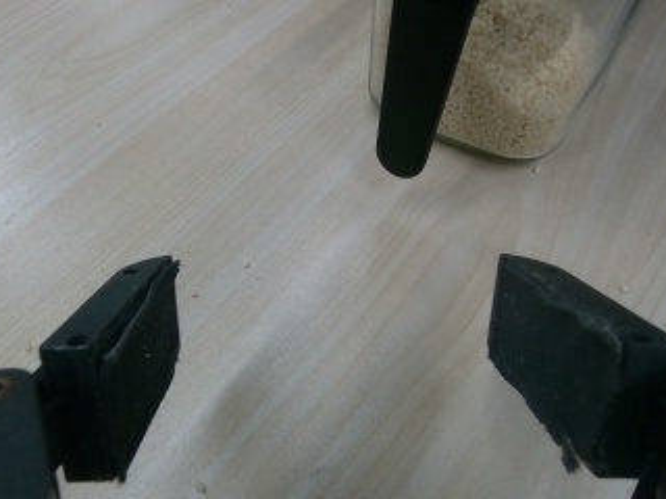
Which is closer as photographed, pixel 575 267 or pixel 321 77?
pixel 575 267

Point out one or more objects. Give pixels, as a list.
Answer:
- glass (508, 73)

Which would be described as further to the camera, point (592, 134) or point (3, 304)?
point (592, 134)

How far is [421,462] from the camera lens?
4.50 inches

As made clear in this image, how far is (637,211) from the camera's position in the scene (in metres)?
0.153

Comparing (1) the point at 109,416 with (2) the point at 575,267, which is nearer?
(1) the point at 109,416

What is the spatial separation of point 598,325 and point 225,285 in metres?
0.102

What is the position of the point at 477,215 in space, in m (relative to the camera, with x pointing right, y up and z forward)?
(0.048, 0.011, 0.154)

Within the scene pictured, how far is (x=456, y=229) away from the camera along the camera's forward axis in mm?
151

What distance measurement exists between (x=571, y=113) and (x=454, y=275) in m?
0.072

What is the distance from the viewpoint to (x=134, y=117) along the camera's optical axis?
0.180m

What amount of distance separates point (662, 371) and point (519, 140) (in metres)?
0.109

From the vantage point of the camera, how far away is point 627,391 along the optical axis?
6.6 cm

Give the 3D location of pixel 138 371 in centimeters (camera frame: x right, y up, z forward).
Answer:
(-3.3, -2.0, 7.3)

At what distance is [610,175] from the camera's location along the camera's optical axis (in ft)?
0.527

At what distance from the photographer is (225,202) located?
157mm

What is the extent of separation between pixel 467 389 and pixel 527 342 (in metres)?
0.043

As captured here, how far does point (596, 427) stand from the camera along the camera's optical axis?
0.069 meters
